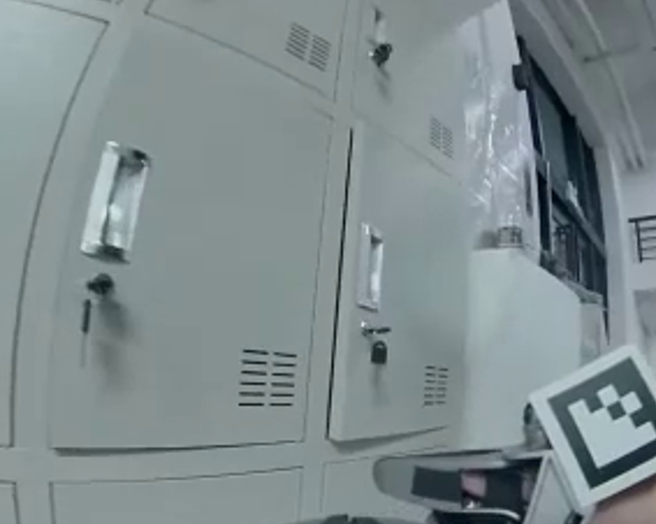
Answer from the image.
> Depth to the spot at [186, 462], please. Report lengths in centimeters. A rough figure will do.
29 centimeters
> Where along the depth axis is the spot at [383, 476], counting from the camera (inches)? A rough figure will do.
8 inches
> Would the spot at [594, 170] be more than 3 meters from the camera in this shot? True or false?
true
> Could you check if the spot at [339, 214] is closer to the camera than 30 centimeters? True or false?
false
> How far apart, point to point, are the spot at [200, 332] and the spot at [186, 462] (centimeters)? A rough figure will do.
13 centimeters
